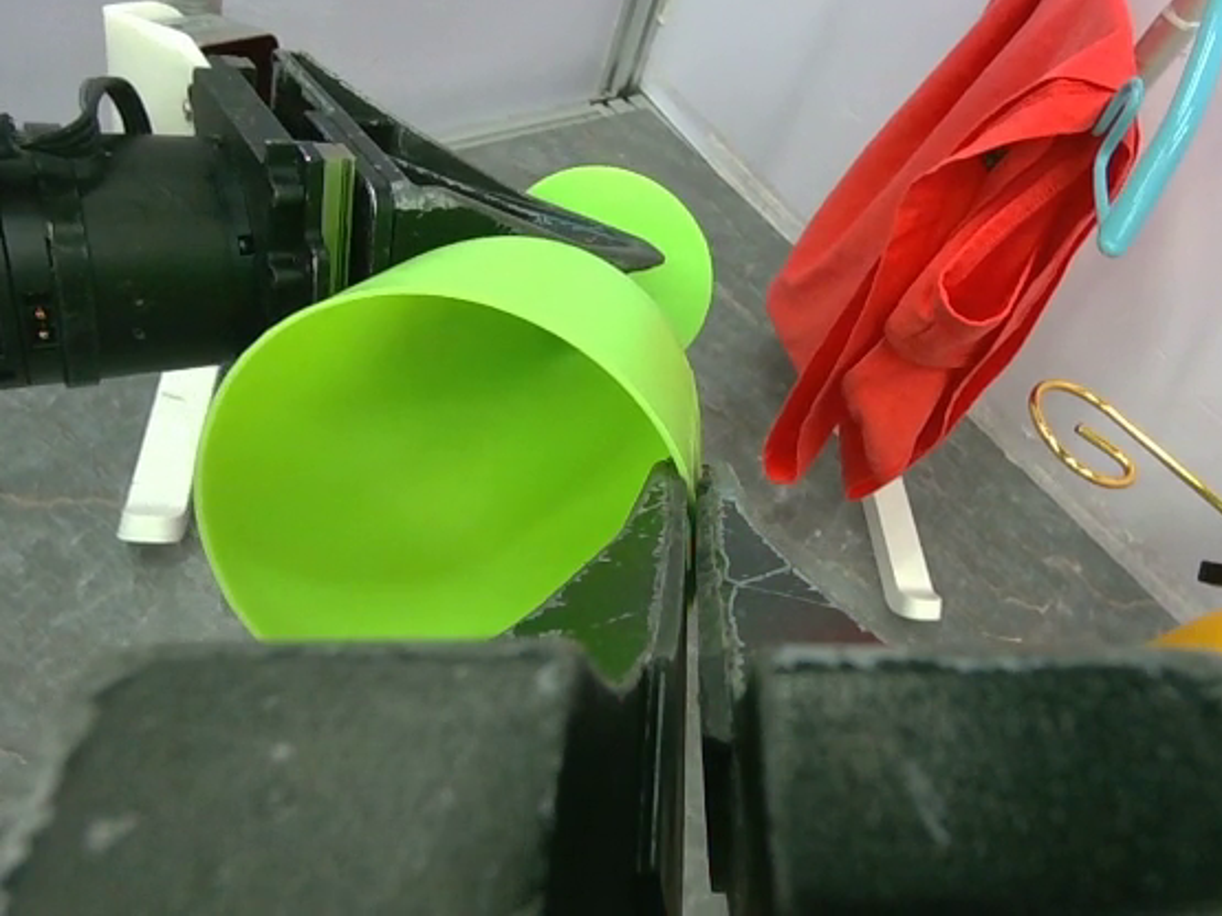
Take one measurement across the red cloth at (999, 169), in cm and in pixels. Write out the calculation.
Real size ≈ 32.2 cm
Opposite edges: (770, 476), (1126, 2)
Apparent size = sqrt((1126 - 770)^2 + (476 - 2)^2) = 593 px
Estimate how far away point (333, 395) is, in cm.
16.1
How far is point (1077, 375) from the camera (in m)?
0.691
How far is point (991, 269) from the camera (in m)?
0.395
